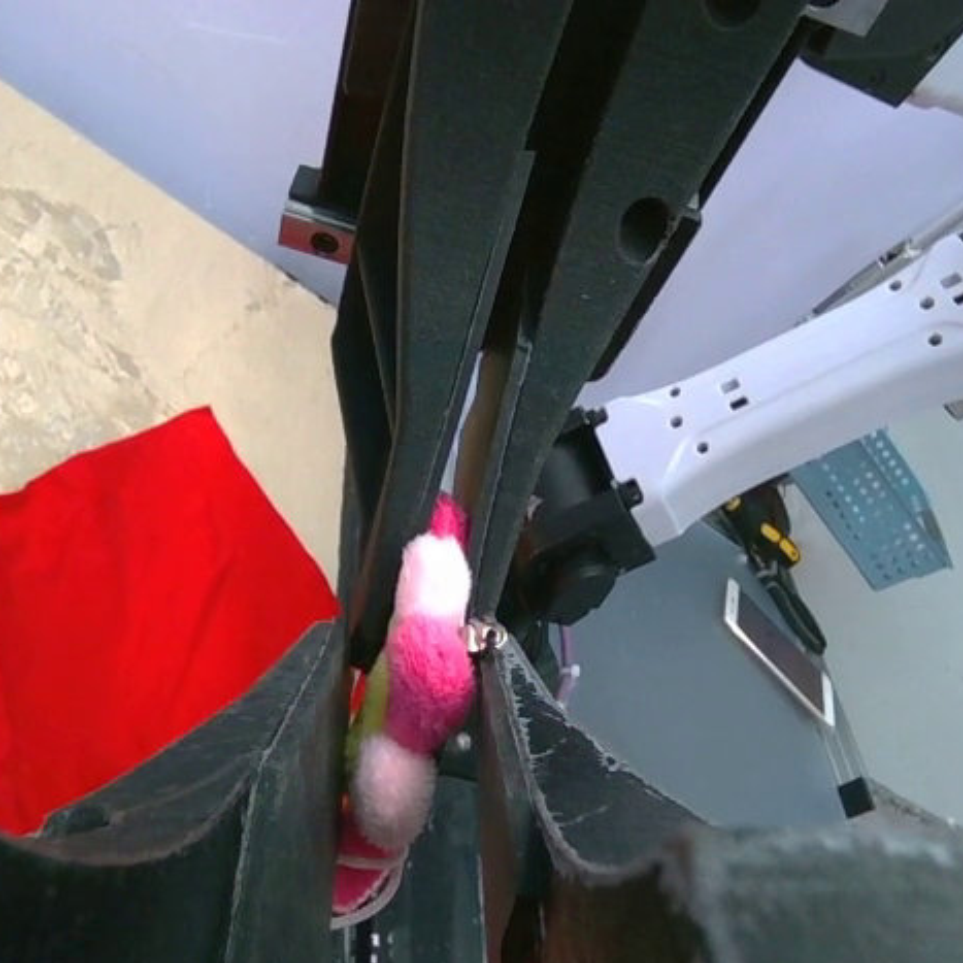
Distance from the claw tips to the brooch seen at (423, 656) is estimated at 0.025 m.
